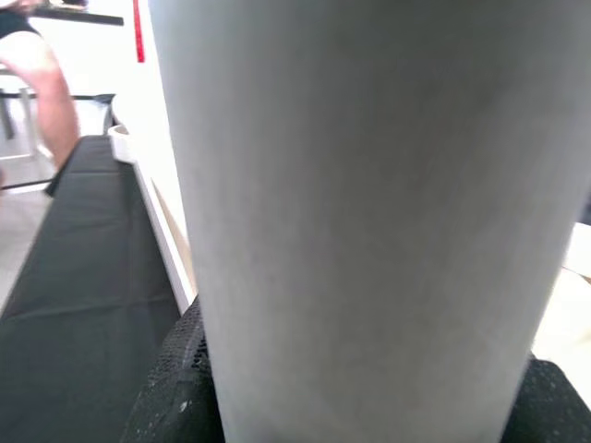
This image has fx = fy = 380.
Q1. Which object lies further away from the lens, pixel (492, 159) or pixel (26, 305)?
A1. pixel (26, 305)

Q2. Under 7 cm from the camera, pixel (157, 403)?
A2. yep

Q3. Camera distance of pixel (85, 327)? [cm] Digits only.
A3. 22.0

Q4. Find how much deeper pixel (74, 253) is than the leg at (369, 212) in this image. [cm] Digits only.
A4. 24.0

Q5. Give me the direct distance from the leg at (369, 212) to pixel (85, 327). [cm] Digits only.
A5. 23.2

Q6. Using depth, how far is pixel (492, 159) from pixel (74, 253)? [cm] Digits only.
A6. 30.7

Q7. What depth would a depth sensor at the camera report for pixel (480, 74)? [cm] Digits only.
A7. 3.7

Q8. Say the depth of pixel (452, 317). [cm] Digits only.
A8. 4.4

